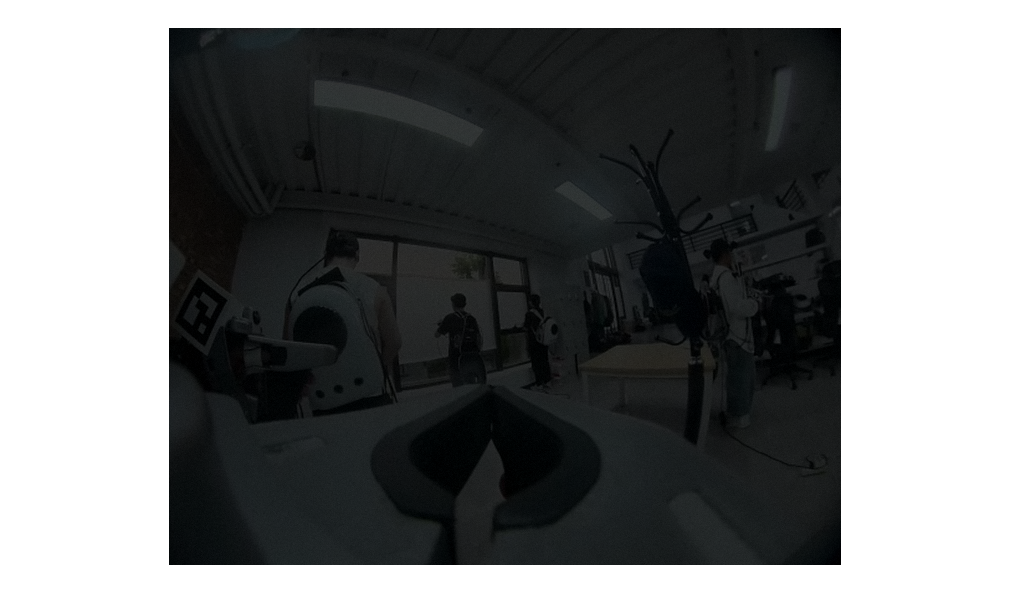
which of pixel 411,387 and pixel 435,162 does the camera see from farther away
pixel 411,387
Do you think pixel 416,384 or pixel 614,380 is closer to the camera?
pixel 416,384
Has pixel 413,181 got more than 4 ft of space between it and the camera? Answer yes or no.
yes
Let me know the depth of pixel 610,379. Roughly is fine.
roughly 9 ft
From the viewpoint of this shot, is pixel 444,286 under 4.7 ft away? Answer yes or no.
no
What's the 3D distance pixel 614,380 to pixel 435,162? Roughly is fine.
roughly 13 ft
